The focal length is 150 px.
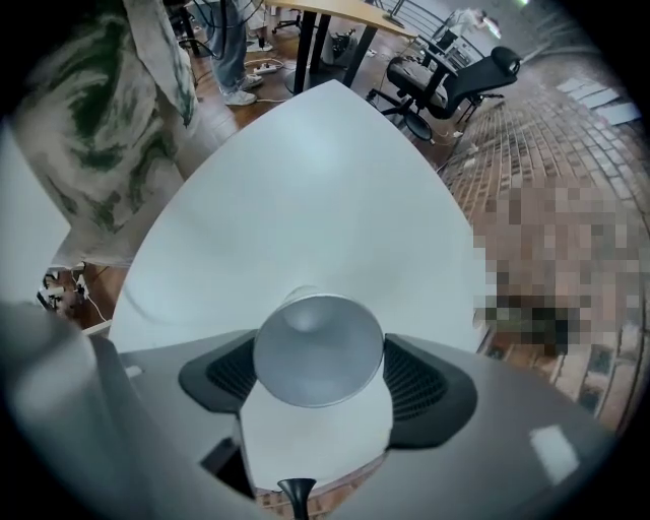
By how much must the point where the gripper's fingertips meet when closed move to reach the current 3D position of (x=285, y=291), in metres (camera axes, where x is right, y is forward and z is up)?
(-0.035, 0.049, 0.017)

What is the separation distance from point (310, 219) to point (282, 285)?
0.075m

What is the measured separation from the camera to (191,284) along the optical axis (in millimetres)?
134

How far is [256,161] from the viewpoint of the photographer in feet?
0.476

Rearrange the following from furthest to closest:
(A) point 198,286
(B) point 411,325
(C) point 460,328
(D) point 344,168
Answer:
(C) point 460,328 > (B) point 411,325 > (D) point 344,168 > (A) point 198,286

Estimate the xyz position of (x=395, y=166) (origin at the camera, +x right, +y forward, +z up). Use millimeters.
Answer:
(95, 179, 125)

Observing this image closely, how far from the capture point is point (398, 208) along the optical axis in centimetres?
18.1

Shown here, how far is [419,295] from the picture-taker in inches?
7.61

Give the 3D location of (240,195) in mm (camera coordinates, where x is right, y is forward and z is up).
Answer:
(-90, 143, 66)

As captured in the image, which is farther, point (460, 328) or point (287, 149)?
point (460, 328)

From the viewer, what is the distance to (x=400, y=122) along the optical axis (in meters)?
0.896

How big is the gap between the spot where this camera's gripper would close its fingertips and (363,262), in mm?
96

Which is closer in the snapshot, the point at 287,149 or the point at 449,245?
the point at 287,149

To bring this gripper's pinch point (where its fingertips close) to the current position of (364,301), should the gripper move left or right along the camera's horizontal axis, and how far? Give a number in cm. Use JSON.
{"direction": "right", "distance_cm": 5.3}

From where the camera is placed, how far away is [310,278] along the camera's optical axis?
161 mm

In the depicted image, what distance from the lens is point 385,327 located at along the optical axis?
7.20 inches

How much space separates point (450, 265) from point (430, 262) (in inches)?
2.03

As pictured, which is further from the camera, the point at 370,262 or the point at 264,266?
the point at 370,262

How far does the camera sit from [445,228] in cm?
20.1

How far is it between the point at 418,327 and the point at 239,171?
0.312m

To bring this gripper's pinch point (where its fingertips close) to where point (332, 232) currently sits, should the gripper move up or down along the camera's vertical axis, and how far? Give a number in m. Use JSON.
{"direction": "up", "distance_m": 0.081}

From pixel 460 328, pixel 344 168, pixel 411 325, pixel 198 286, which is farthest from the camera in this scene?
pixel 460 328

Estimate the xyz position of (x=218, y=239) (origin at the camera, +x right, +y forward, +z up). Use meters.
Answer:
(-0.111, 0.140, 0.020)

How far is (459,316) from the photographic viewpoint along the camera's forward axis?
0.218 meters

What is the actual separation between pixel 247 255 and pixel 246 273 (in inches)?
0.74

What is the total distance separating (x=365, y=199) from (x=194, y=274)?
21.0 cm

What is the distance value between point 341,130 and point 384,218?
0.128 m
